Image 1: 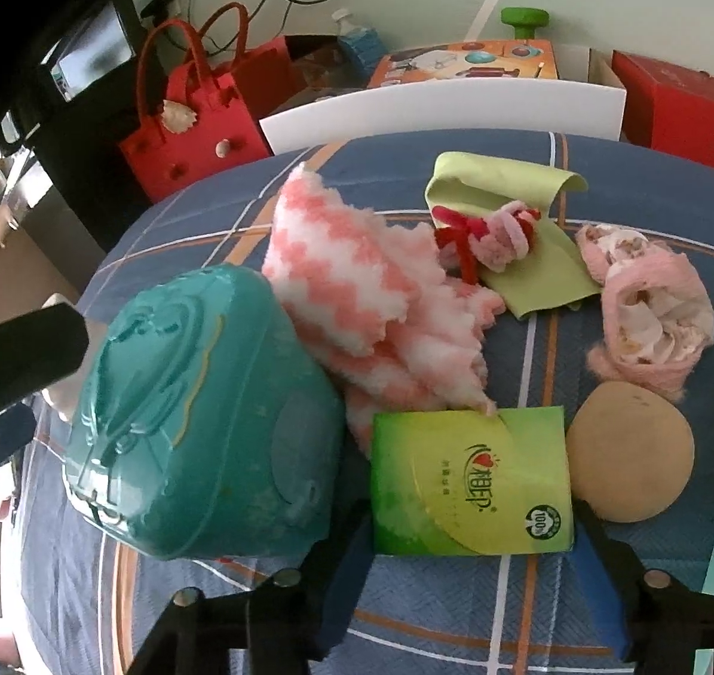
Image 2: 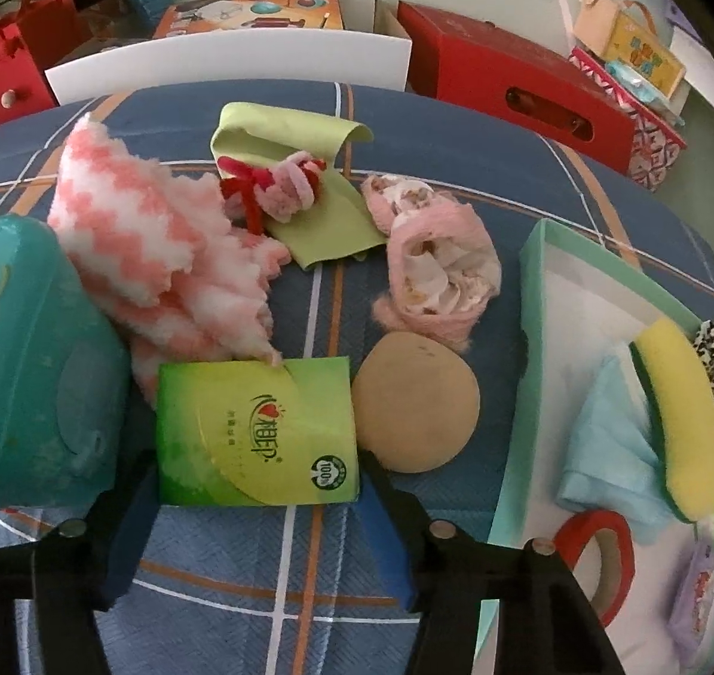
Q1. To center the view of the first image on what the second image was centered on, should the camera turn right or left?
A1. Right.

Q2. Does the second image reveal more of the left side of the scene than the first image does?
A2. No.

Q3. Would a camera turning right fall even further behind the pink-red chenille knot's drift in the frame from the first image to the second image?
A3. Yes.

